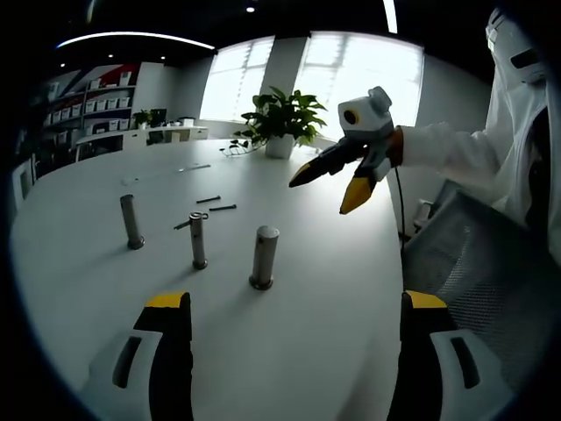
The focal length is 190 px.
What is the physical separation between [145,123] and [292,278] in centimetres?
350.4

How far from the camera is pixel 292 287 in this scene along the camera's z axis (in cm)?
19.3

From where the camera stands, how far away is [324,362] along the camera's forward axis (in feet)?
0.385

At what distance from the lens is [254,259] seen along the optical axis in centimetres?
17.3

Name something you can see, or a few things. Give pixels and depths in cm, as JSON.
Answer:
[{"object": "potted plant", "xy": [280, 123], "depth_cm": 78.7}]

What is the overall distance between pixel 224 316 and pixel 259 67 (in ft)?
11.914

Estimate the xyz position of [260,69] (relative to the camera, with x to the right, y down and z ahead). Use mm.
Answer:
(-563, -2565, 2513)

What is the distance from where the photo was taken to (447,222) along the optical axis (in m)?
0.238

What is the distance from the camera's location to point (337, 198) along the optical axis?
0.503 m

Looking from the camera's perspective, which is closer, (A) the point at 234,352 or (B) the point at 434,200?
(A) the point at 234,352

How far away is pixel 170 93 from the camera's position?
3588mm

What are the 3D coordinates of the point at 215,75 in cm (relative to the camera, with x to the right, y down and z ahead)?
(-170.7, -306.2, 297.8)

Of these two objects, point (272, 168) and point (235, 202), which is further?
point (272, 168)

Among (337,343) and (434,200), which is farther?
(434,200)

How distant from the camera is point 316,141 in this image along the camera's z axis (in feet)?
7.998

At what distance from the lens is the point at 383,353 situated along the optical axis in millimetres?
126

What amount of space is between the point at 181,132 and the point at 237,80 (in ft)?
4.777

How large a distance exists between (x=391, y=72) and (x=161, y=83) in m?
5.470
